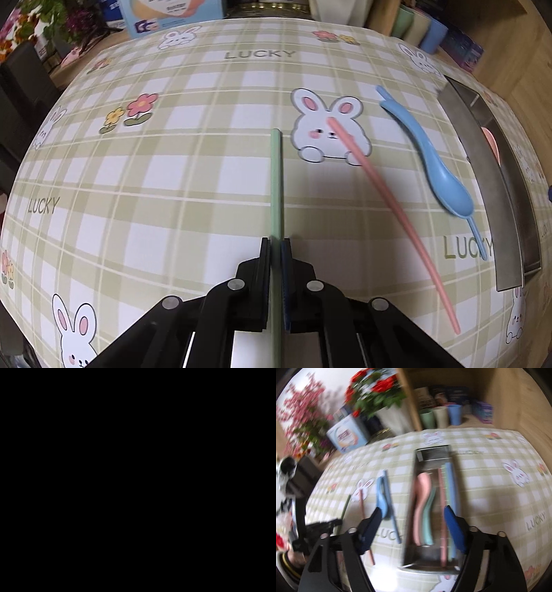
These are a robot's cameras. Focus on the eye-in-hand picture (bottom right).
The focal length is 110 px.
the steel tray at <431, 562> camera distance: 14.5 cm
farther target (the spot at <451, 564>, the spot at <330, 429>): The spot at <330, 429>
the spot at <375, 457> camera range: 40.8 cm
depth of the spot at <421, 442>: 38.4 cm
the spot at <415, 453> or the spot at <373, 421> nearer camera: The spot at <415, 453>
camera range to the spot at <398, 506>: 23.8 cm
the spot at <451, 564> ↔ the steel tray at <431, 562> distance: 3.6 cm
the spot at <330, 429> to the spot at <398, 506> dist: 73.2 cm
